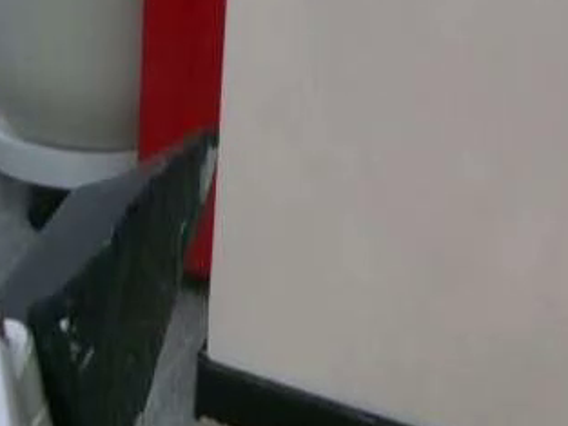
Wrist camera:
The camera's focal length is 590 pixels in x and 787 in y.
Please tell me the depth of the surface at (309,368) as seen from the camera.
64.3 centimeters.
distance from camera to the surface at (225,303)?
65.6 centimeters.
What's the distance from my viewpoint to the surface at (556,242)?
51.3 centimeters.
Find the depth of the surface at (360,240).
58.2 centimeters.
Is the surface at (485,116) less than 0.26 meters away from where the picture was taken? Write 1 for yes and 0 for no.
0
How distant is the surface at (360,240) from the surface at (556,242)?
18.7 centimeters.
